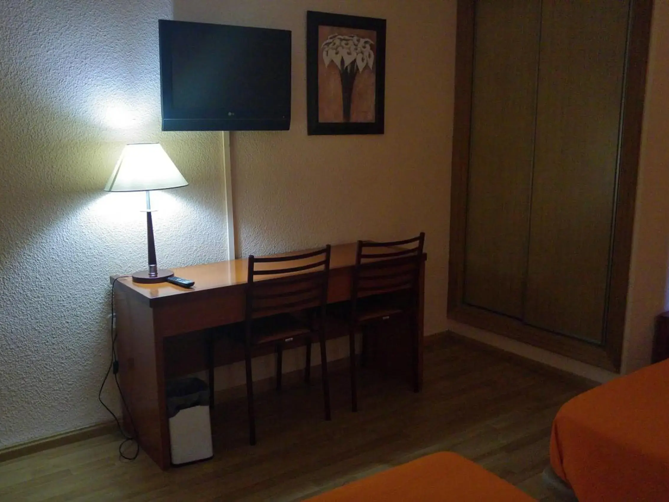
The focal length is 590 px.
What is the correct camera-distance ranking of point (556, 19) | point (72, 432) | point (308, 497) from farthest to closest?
point (556, 19) > point (72, 432) > point (308, 497)

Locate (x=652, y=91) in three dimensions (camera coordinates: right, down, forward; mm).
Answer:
(1602, -805, 3014)

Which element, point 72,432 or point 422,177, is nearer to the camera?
point 72,432

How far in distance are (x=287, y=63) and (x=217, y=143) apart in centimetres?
58

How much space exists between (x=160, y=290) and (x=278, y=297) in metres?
0.55

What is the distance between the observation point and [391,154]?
3.79 m

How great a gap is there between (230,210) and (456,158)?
1.71m

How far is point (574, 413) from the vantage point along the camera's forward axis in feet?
6.53

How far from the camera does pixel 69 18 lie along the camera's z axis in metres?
2.60

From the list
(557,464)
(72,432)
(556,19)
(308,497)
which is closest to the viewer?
(557,464)

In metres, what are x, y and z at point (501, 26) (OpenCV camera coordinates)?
(1.04, -1.39, 3.70)

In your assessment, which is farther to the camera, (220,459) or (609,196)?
(609,196)

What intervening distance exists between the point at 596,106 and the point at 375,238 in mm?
1472

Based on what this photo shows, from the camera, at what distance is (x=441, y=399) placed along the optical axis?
3296mm

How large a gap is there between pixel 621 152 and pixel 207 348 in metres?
2.41

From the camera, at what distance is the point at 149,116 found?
286 cm

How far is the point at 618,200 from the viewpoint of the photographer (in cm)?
319

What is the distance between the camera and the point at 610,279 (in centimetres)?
327

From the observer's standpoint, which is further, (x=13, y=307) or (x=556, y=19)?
(x=556, y=19)

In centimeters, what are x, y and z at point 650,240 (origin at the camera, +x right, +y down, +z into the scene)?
(168, -6, 319)

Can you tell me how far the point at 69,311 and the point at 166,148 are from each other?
914 mm

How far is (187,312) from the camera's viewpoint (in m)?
2.58

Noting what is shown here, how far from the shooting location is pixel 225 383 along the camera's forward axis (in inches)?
129
